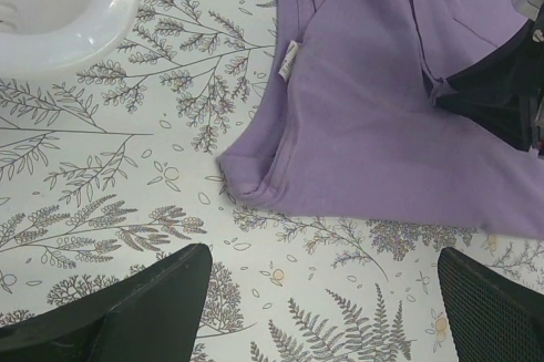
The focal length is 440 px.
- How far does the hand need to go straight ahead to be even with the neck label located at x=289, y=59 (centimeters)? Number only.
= 18.0
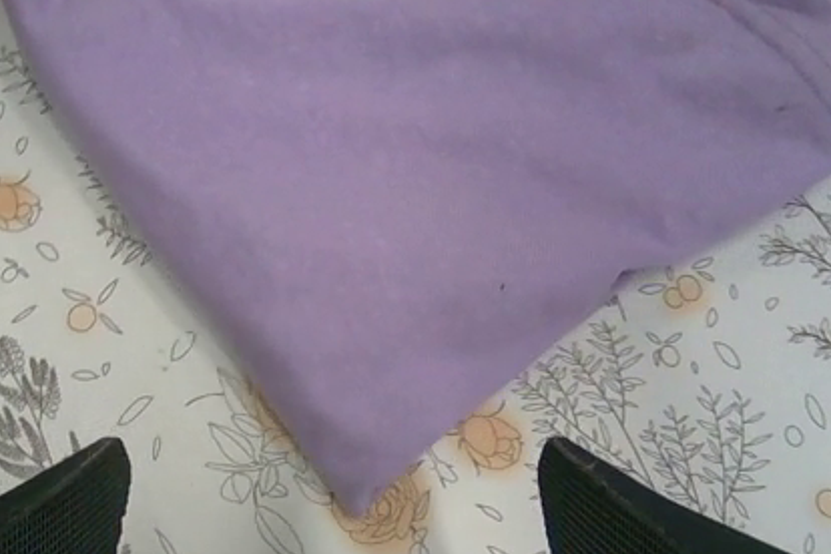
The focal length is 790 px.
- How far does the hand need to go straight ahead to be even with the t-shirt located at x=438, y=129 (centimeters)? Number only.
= 13.8
